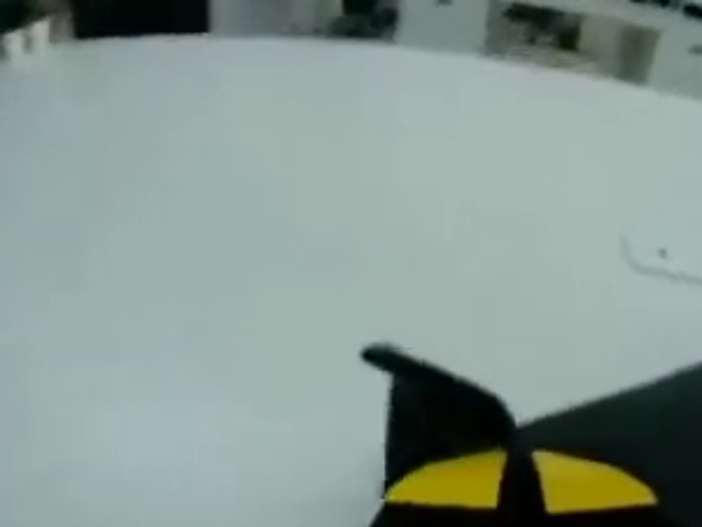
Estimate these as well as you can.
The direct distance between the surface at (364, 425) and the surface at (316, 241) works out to 175 mm.
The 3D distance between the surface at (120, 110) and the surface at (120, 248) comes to 386 mm.
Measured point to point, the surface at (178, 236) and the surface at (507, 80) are 588 mm apart.
